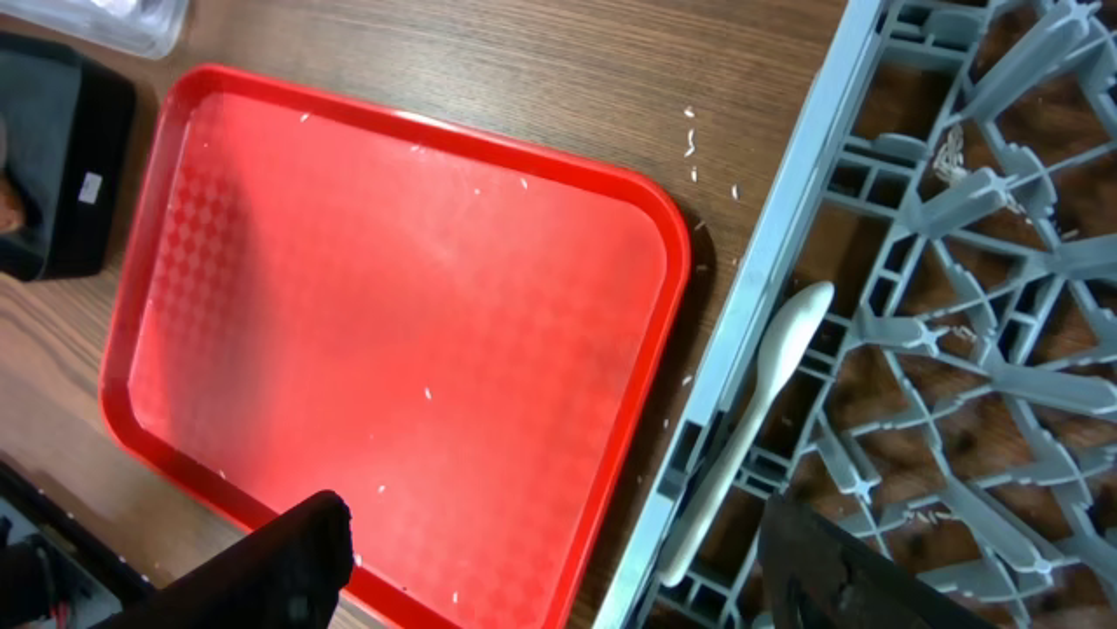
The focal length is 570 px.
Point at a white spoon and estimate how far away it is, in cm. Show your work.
Position in the image: (793, 325)
Edge pixels: (661, 577), (815, 283)
Span in the image = √((815 - 661)² + (577 - 283)²) = 332 px
Actual span ≈ 15.2 cm
Distance from the camera = focal length · actual span / span in the image = 570 · 15.2 / 332 = 26.1 cm
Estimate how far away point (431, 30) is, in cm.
35.2
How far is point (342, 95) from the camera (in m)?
0.357
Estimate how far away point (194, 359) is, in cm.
42.0
